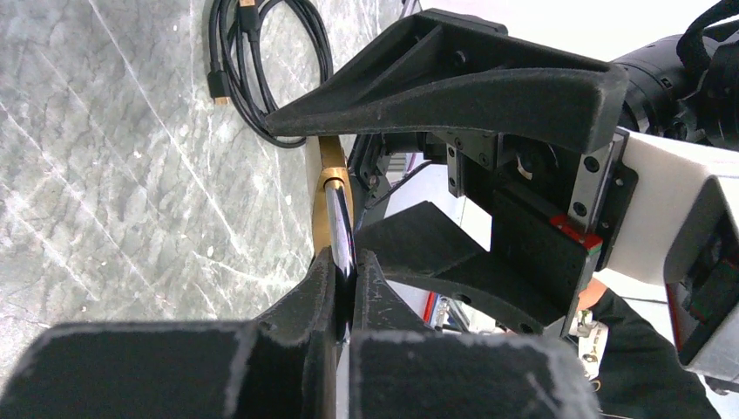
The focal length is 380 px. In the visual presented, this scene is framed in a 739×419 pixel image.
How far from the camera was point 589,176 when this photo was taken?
0.431 ft

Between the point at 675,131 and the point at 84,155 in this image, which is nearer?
the point at 675,131

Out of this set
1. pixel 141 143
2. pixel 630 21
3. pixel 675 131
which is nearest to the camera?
pixel 675 131

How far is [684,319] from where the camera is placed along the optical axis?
11.5cm

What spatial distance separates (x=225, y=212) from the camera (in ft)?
1.061

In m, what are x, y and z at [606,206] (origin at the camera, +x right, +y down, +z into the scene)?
(0.087, -0.002, 0.136)

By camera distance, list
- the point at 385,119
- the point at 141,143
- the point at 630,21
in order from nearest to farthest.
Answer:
1. the point at 385,119
2. the point at 141,143
3. the point at 630,21

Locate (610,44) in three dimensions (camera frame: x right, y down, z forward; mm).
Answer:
(419, -289, 645)

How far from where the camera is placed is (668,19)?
1.924 ft

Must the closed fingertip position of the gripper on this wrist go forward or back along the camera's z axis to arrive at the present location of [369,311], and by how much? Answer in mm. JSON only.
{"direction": "back", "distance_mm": 64}

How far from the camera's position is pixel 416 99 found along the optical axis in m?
0.126

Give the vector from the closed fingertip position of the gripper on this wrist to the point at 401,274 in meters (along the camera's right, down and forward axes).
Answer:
(0.022, 0.014, 0.039)

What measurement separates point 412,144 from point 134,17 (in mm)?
368

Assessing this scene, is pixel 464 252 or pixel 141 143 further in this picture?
pixel 141 143

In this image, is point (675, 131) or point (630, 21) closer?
point (675, 131)

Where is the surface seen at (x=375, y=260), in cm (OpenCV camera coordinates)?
(0.2, 1.6, 12.6)

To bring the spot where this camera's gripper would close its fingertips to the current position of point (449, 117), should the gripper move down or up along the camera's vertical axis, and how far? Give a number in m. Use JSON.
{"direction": "up", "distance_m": 0.049}

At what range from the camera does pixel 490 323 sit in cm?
113.6

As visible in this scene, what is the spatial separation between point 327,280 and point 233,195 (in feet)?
0.825

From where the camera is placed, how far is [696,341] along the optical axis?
106mm

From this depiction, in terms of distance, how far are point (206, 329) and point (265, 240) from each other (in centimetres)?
34.5

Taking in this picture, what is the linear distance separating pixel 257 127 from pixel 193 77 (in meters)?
0.069

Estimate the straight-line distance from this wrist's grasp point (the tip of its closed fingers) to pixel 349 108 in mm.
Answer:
57

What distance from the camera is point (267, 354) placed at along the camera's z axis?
3.9 centimetres

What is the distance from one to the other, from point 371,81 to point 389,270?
0.091 metres

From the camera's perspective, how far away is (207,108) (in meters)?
0.303

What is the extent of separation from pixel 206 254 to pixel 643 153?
11.66 inches
